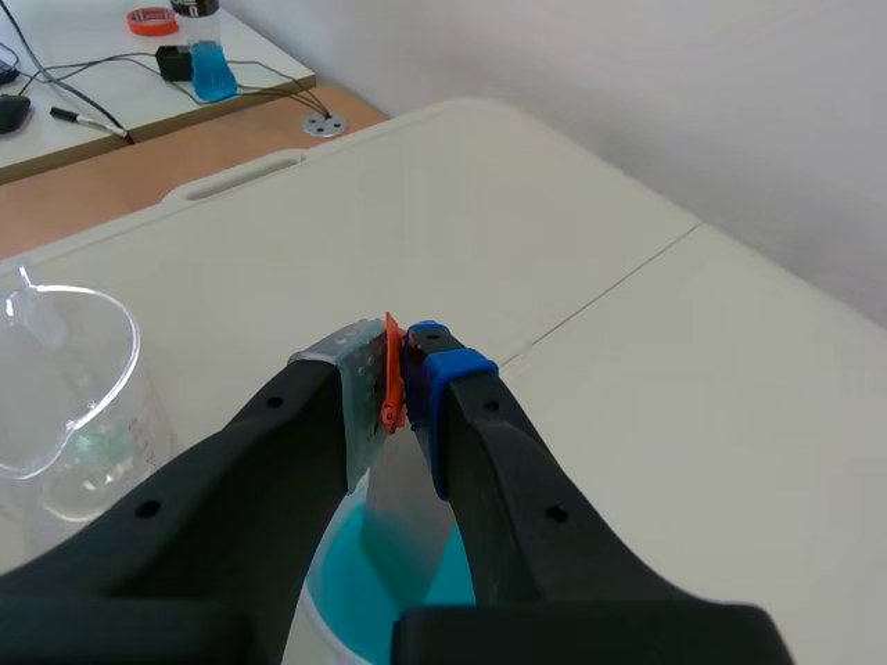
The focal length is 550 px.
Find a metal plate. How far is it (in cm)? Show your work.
Location: (319, 125)
Endpoints: (301, 125), (347, 125)
Size in the image = 347 − 301 = 46 px
Actual size ≈ 7.5 cm
Distance from the camera = focal length × actual size ÷ size in the image = 550 × 7.5 ÷ 46 = 89.7 cm
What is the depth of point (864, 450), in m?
0.318
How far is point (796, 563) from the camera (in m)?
0.273
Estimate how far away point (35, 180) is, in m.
0.747
